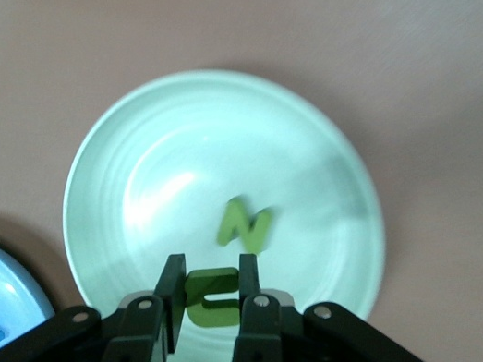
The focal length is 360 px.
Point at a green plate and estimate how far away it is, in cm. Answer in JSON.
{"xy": [199, 140], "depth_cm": 23.3}
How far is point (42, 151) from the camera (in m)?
0.27
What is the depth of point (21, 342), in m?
0.10
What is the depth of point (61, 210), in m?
0.27
